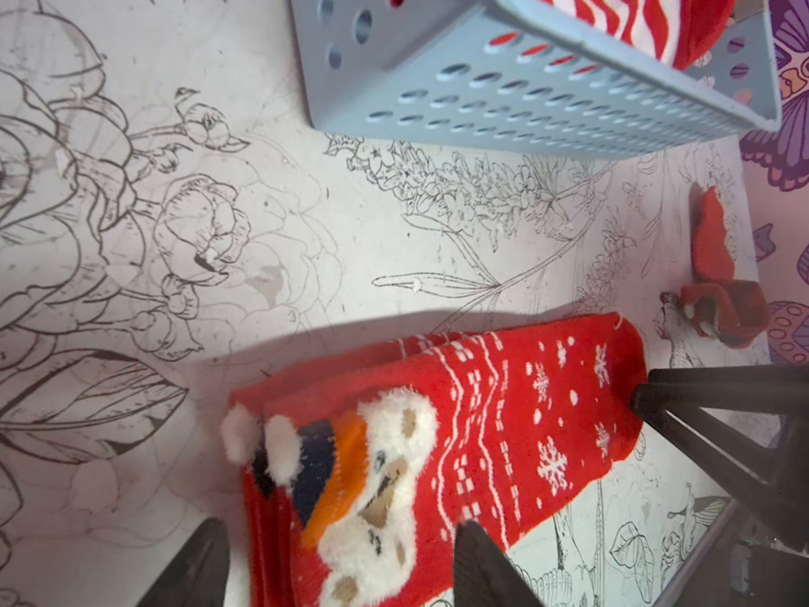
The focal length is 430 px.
From the camera's view, to which side is the Santa-faced snowflake sock @ column 477, row 429 displaced from the gripper, left or right?
A: left B: right
B

If the gripper slid straight sideways into the Santa-faced snowflake sock @ column 477, row 429, which side of the Santa-faced snowflake sock @ column 477, row 429, as the camera sees it, would take the hit, left or right?
A: right B: left
B

